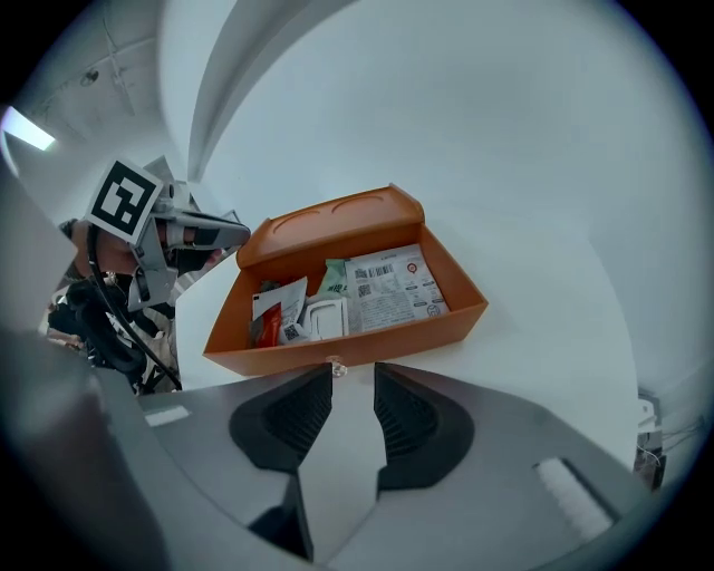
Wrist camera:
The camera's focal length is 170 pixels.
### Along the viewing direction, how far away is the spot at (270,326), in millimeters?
177

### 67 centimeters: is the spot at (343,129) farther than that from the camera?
no

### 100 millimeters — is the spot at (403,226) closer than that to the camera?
no

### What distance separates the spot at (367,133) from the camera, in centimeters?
35.1

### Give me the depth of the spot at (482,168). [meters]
0.261

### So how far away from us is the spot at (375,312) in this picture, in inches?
6.6

